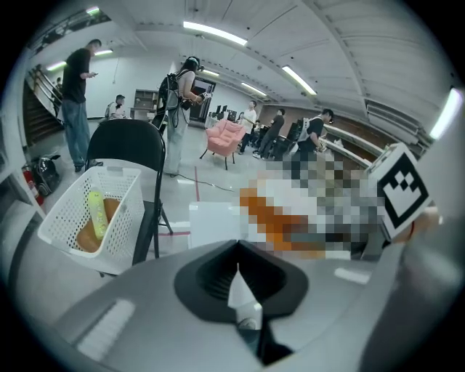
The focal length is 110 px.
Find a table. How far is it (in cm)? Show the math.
Location: (214, 217)
Edge pixels: (189, 225), (240, 223)
Size in pixels = √((240 - 189)² + (225 - 223)²) = 51 px
Real size ≈ 24.9 cm
Depth = focal length × real size / size in pixels = 110 × 24.9 / 51 = 53.7 cm
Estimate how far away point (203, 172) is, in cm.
171.6
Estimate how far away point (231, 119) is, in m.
2.910
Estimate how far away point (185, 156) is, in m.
2.001
